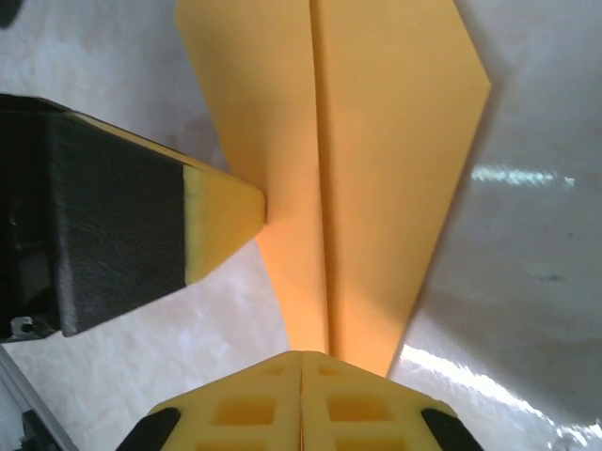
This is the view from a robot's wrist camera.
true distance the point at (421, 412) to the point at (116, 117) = 20.4 cm
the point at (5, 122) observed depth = 7.2 cm
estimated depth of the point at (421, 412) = 6.2 cm
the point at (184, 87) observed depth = 15.7 cm
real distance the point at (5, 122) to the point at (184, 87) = 9.4 cm
